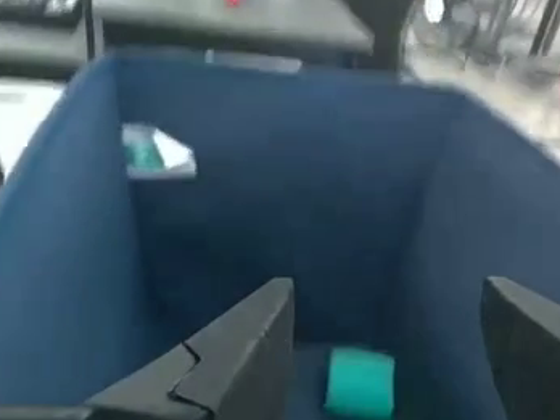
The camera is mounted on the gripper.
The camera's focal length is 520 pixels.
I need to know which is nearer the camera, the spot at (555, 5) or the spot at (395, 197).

spot at (395, 197)

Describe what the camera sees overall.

The camera looks down into a dark blue, fabric-like bin, with dark gripper fingers at the lower left and right. A teal object lies at the bottom of the bin, and a white and teal item shows at the upper left of its inside. Behind the bin are a grey surface and a blurry, cluttered background.

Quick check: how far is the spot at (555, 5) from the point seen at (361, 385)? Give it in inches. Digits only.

165.4

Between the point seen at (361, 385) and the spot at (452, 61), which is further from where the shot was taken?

spot at (452, 61)

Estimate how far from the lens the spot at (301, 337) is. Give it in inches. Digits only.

17.9

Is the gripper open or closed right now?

It is open.

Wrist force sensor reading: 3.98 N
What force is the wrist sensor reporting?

The wrist sensor is reporting a force of 3.98 N.

